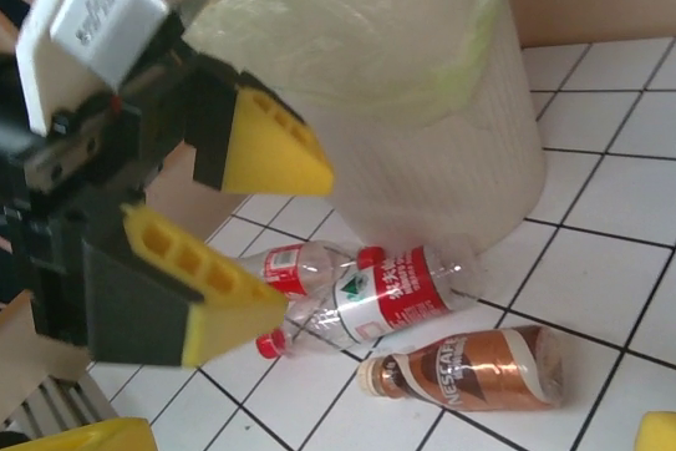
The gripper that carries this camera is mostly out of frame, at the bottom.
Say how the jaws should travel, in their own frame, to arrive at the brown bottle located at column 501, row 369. 7.5 centimetres to the right / 13.8 centimetres down / 19.1 centimetres forward
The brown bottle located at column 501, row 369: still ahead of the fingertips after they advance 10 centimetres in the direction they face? yes
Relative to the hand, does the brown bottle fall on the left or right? right
